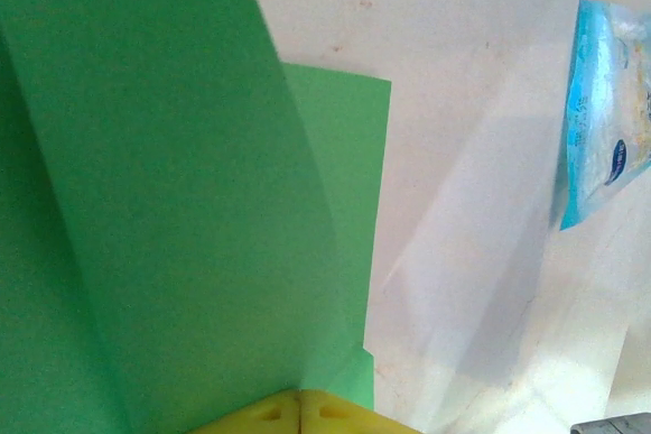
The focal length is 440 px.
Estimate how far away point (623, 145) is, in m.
0.212
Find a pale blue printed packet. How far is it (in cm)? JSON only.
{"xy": [605, 116], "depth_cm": 19.8}
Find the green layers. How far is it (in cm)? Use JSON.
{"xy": [180, 205], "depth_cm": 6.3}
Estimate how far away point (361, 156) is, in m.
0.091
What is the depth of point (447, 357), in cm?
14.9
